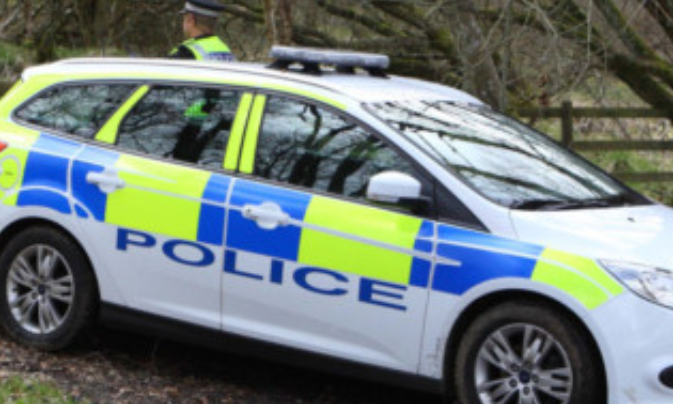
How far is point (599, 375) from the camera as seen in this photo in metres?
6.07

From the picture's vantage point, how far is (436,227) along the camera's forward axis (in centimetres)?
647

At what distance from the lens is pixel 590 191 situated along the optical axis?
7.12 metres

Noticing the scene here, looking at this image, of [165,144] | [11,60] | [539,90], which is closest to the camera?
[165,144]

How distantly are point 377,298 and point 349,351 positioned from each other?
322mm

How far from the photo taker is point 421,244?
646 centimetres

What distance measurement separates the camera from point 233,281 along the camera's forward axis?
22.8 ft

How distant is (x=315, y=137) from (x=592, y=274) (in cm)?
169

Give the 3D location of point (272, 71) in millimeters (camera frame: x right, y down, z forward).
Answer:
(-353, -717, 7373)

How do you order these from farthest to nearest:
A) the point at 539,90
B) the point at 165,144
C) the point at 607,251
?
1. the point at 539,90
2. the point at 165,144
3. the point at 607,251

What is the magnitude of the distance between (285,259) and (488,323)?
112 centimetres

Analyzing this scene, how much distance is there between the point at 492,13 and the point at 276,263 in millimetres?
4984

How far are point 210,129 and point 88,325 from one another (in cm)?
132

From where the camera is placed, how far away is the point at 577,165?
746 centimetres

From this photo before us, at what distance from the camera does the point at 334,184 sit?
22.4 feet

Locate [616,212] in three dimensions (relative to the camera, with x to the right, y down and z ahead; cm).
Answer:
(138, 5, 682)

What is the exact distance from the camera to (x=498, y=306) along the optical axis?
6.28m

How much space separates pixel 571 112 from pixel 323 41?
3.06 meters

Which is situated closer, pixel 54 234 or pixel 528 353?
pixel 528 353

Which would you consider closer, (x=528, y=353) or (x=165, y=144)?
(x=528, y=353)

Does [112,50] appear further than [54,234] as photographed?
Yes

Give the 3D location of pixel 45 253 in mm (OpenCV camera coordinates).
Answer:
(-1668, 297, 7610)

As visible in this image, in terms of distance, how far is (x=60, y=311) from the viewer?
7.61 m
